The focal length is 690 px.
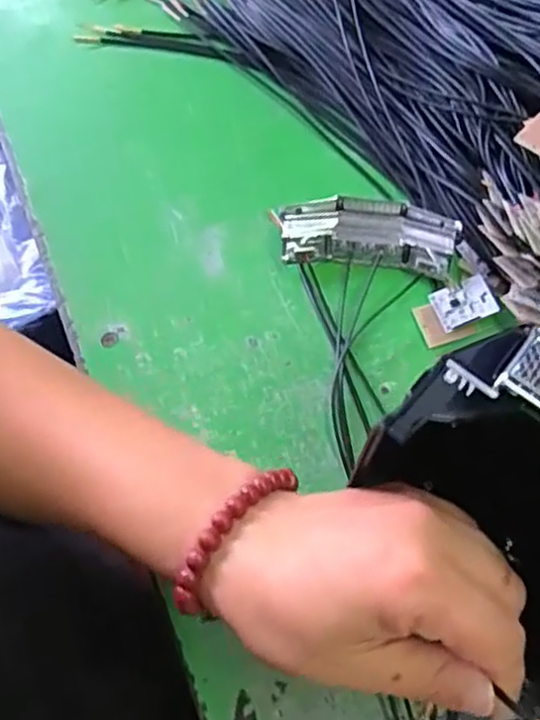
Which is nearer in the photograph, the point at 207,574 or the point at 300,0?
the point at 207,574

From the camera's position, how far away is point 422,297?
37.8 cm

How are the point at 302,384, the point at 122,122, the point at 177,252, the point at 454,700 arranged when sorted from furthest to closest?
the point at 122,122, the point at 177,252, the point at 302,384, the point at 454,700

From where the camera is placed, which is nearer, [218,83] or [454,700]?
[454,700]

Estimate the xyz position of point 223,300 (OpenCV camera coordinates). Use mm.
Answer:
(-26, -34, 391)

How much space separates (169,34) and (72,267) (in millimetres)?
187

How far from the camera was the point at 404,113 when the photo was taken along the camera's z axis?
0.413 meters

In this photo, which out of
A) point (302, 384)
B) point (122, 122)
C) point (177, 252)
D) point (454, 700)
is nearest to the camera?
point (454, 700)

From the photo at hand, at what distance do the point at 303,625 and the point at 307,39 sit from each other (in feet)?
1.210

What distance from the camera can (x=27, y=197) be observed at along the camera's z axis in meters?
0.427

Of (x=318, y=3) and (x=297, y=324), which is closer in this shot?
(x=297, y=324)

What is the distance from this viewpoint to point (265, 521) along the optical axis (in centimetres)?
26.0

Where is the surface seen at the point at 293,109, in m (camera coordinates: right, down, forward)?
(0.016, -0.164, 0.438)

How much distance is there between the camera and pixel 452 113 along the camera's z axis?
394 millimetres

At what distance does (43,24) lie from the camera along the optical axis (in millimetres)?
481

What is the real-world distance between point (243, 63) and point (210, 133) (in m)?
0.064

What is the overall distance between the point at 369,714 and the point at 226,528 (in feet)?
0.407

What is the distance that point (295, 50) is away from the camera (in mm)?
446

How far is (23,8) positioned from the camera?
19.20 inches

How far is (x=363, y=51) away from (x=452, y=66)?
0.059m

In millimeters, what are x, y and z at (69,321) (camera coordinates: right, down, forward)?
(-110, -22, 394)

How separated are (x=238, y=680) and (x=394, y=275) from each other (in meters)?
0.219

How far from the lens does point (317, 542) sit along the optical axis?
24.5cm
